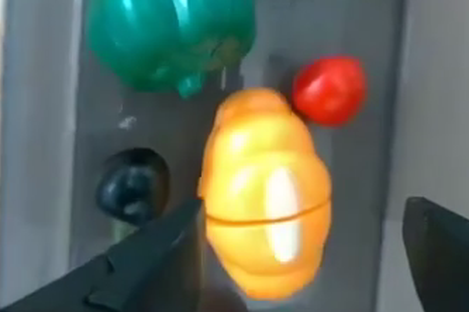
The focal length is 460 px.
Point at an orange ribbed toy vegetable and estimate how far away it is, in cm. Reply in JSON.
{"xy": [264, 179], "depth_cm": 13.9}
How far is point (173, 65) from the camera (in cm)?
12.7
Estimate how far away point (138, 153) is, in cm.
15.7
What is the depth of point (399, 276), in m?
0.20
